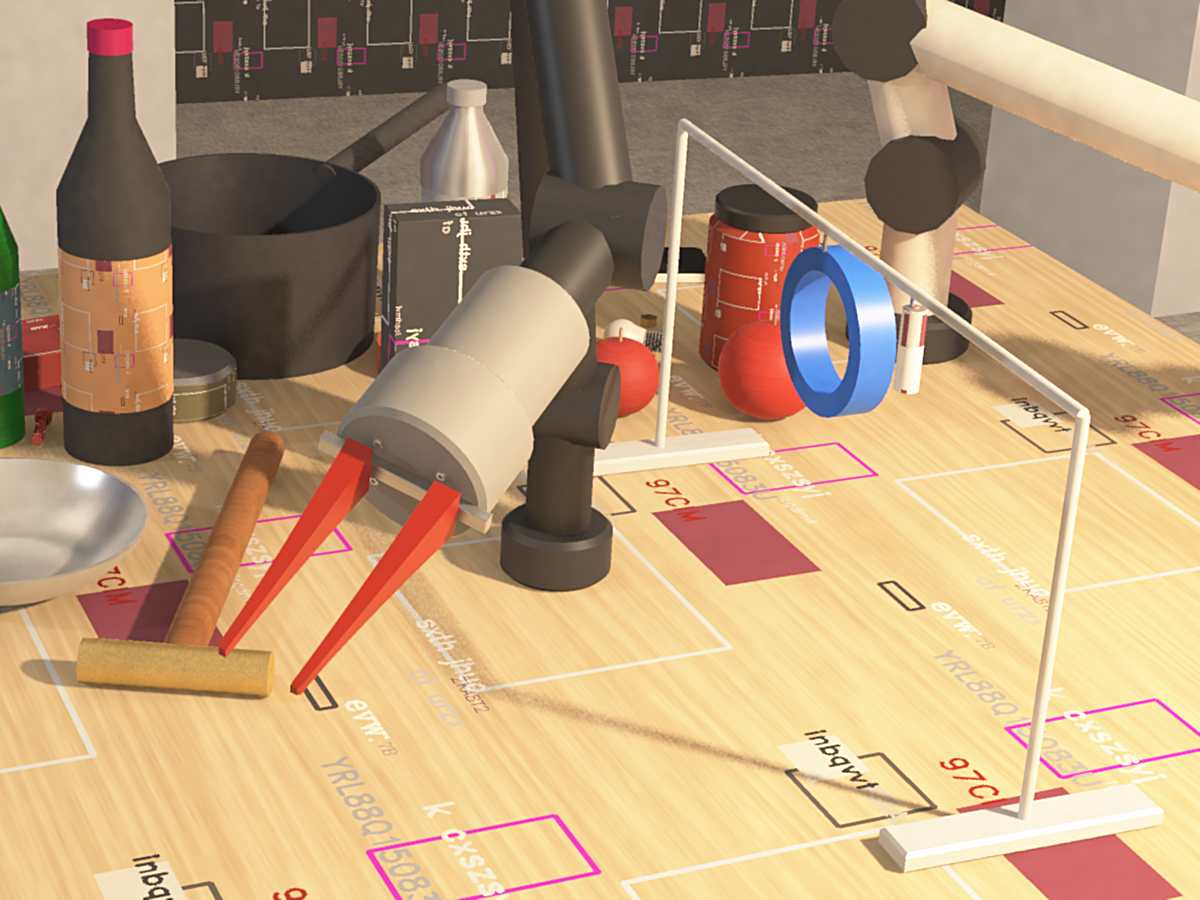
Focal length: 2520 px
Measured from the camera, the battery at (x=910, y=349) is five feet away.
The surface at (x=641, y=345) and the pot at (x=283, y=278) sit about one foot from each other.
In this image, the depth of the surface at (x=641, y=345) is roughly six feet.
Of the two, the surface at (x=967, y=5) and the pot at (x=283, y=278), the one nearest the camera is the pot at (x=283, y=278).
Comparing the bottle at (x=115, y=272) with the surface at (x=151, y=652), the nearer to the camera is the surface at (x=151, y=652).
Of the surface at (x=791, y=622) and the surface at (x=208, y=319), the shallower in depth is the surface at (x=791, y=622).
Of the pair the surface at (x=448, y=782) and the surface at (x=291, y=256), the one farther out is the surface at (x=291, y=256).
